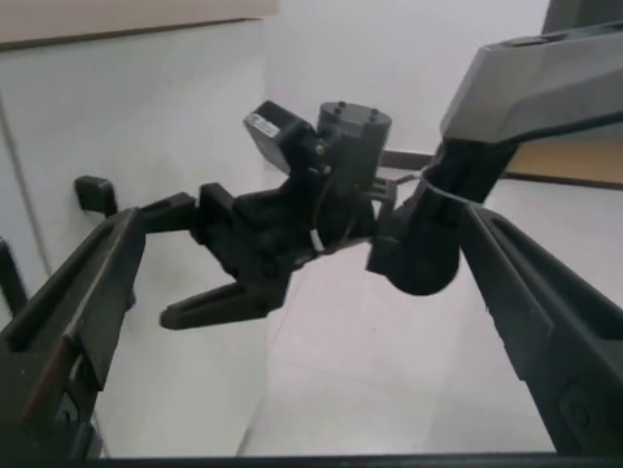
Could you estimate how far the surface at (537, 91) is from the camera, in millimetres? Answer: 274 millimetres.
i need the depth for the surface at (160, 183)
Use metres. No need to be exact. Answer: 0.38 metres.
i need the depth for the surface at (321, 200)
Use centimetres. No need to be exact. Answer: 31 centimetres.
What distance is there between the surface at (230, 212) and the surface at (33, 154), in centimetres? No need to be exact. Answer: 13 centimetres.
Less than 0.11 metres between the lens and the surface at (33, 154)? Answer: No.
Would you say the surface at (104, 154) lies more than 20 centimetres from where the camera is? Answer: Yes.
